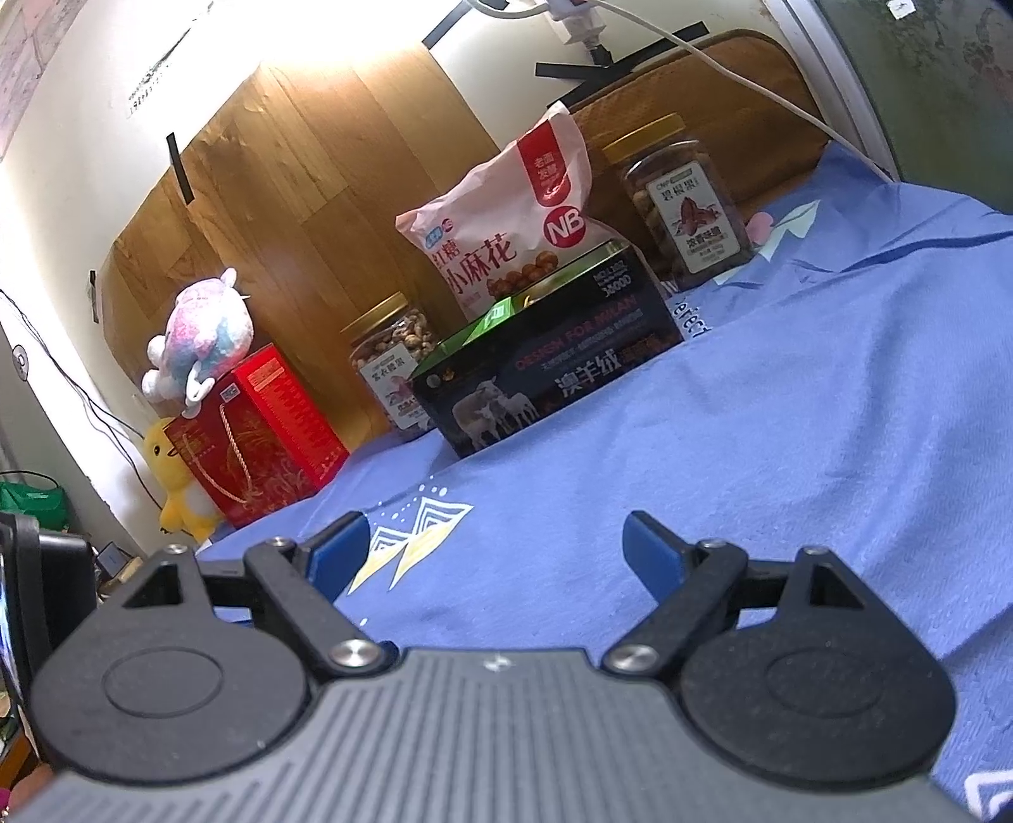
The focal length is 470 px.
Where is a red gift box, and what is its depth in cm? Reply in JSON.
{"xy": [258, 444], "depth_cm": 55.0}
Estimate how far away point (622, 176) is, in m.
0.407
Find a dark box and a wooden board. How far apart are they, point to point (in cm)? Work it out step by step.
Dark box: pixel (596, 318), depth ≈ 32.6 cm
Wooden board: pixel (304, 169), depth ≈ 51.5 cm
Offset across the image ≈ 39.5 cm
Depth offset = 51.5 − 32.6 = 18.9 cm
Straight-line distance = √(offset across the image² + depth offset²) = √(39.5² + 18.9²) = 43.8 cm
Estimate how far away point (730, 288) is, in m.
0.351
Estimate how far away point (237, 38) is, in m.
0.437
